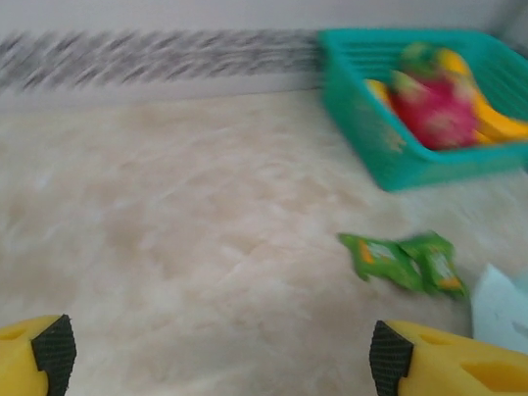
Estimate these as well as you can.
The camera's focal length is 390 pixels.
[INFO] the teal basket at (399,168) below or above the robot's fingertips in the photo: above
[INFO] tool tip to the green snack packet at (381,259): 36.6 cm
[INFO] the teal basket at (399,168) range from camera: 46.2 cm
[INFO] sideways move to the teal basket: right 21.3 cm
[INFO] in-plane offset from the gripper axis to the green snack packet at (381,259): right 17.2 cm and down 17.1 cm
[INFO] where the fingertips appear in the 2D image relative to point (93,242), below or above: below
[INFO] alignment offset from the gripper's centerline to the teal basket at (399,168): right 21.3 cm and down 10.0 cm
